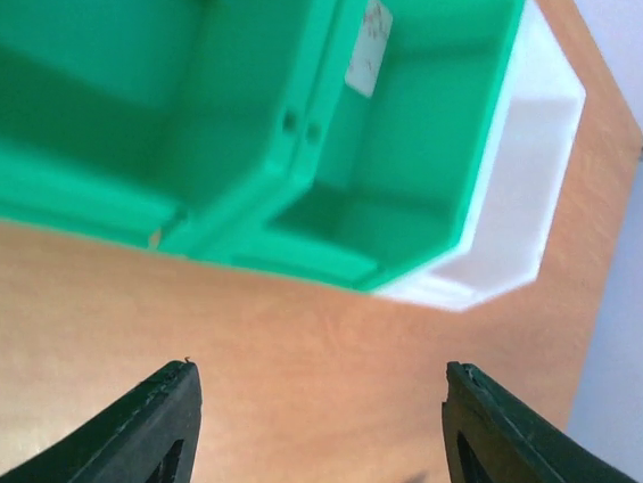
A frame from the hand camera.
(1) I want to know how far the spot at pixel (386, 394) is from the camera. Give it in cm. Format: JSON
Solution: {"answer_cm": 35.9}
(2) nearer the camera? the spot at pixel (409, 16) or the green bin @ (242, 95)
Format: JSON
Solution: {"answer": "green bin @ (242, 95)"}
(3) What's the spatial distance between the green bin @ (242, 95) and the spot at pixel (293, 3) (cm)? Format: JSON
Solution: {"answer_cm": 3.4}
